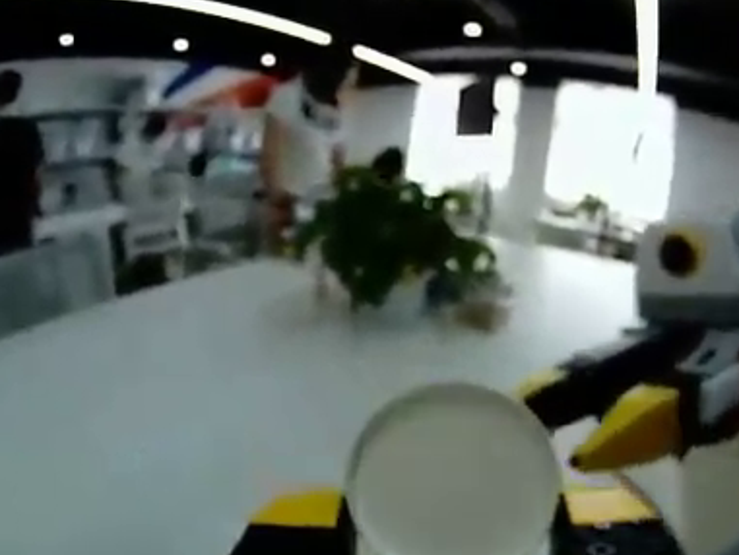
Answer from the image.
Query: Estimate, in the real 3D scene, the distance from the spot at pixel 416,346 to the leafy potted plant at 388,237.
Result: 20.4 centimetres
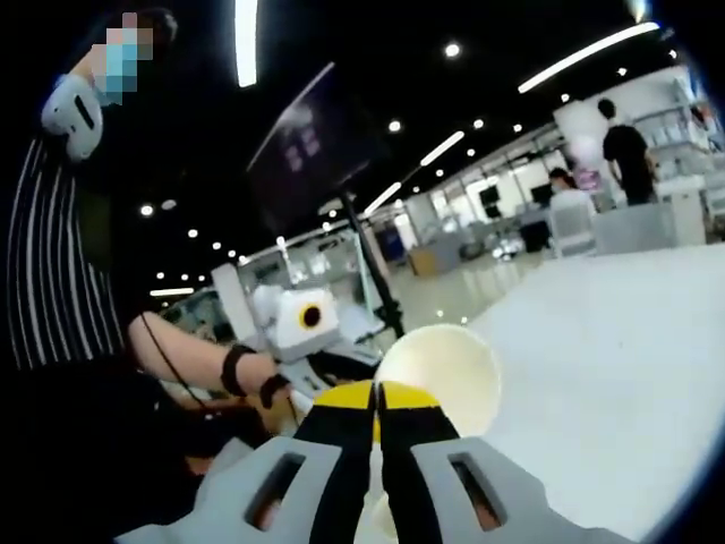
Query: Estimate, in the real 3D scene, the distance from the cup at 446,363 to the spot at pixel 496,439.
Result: 28.3 centimetres
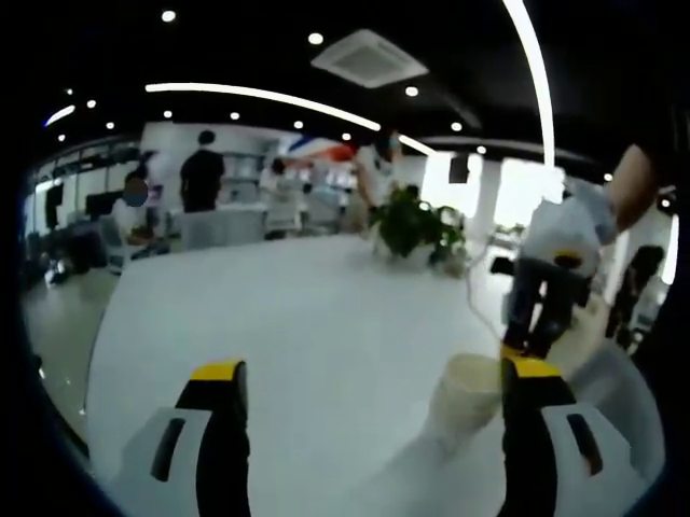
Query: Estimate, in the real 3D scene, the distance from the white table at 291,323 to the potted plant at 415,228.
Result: 56.7 centimetres
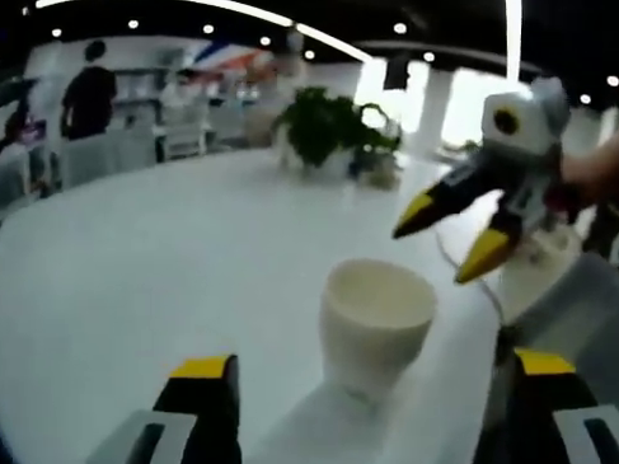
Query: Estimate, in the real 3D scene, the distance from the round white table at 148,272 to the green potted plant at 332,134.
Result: 63.3 centimetres
